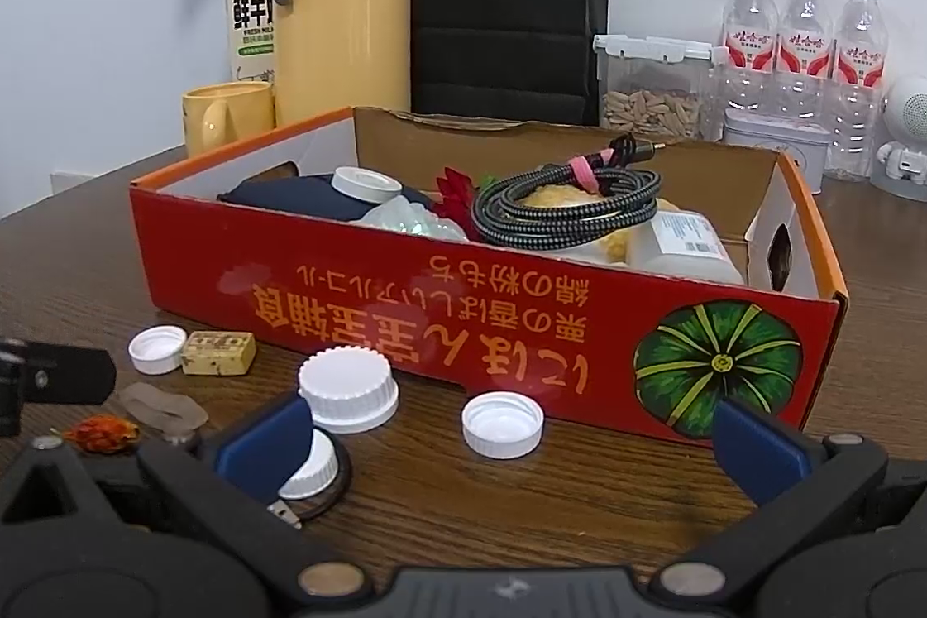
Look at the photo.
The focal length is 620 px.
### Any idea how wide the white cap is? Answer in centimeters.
3.0

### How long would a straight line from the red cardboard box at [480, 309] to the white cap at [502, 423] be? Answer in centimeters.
4.3

